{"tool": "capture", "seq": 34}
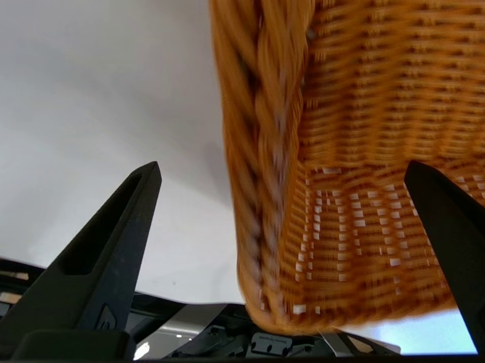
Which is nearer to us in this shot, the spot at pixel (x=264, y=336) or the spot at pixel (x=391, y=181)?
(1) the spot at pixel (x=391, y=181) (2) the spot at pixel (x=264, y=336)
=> 1
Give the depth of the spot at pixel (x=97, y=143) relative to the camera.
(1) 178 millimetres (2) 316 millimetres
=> 1
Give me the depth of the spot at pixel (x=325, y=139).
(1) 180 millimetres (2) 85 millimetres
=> 1
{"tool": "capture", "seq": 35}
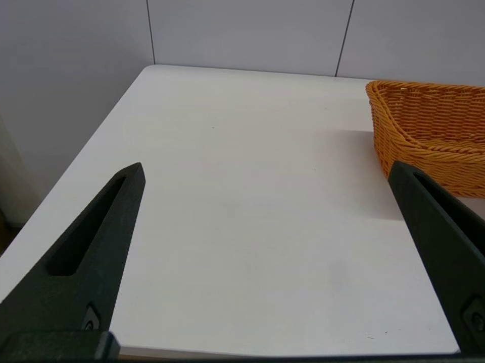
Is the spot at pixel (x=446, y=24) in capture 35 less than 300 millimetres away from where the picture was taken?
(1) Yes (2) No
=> 2
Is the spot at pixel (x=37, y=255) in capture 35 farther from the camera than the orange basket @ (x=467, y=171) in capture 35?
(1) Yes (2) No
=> 2
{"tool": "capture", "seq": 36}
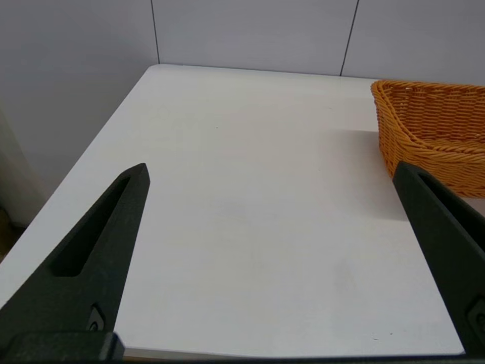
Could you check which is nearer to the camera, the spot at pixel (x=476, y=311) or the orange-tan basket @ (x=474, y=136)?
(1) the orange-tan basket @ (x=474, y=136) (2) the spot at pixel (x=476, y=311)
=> 2
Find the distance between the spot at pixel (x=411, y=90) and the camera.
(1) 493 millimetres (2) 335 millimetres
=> 1
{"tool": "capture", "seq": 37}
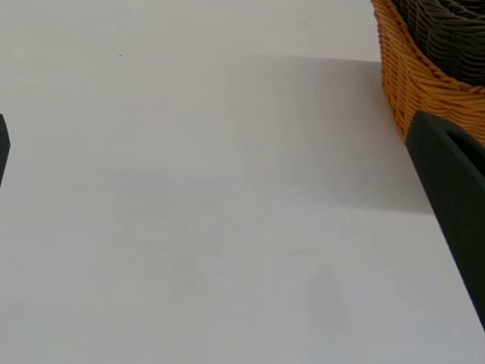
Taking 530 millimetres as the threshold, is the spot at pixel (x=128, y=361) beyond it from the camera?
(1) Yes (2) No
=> 2
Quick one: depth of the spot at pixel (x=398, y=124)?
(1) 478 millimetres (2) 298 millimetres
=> 1
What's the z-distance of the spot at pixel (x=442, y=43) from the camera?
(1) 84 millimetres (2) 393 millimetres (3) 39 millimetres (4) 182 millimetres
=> 2
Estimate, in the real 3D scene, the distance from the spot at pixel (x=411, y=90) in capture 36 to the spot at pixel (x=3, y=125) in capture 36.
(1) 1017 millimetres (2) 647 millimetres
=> 1
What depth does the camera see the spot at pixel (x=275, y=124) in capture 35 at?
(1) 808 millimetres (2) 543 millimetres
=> 2
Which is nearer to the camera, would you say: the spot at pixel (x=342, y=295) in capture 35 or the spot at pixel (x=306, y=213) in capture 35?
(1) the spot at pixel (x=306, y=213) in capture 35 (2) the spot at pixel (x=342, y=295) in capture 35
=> 2
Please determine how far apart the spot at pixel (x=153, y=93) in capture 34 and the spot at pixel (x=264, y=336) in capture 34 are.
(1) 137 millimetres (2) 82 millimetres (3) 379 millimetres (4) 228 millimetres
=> 3
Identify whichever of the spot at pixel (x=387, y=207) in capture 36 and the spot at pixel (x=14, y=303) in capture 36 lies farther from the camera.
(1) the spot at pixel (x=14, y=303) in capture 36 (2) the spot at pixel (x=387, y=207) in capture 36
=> 2
